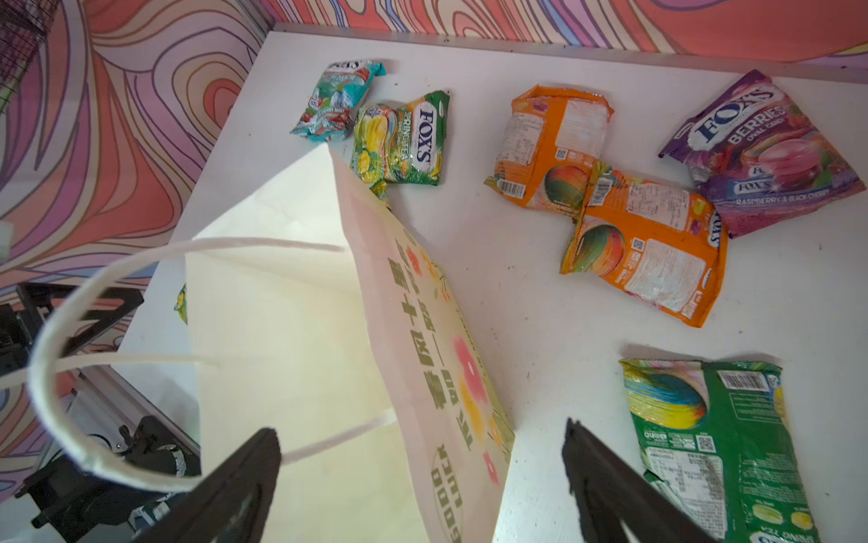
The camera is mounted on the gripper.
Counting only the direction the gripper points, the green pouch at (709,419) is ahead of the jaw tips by thirteen centimetres.
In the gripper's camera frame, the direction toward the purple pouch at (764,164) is up.
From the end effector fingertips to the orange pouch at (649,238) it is thirty-four centimetres.
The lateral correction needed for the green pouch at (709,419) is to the right.
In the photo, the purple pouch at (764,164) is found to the right of the gripper.
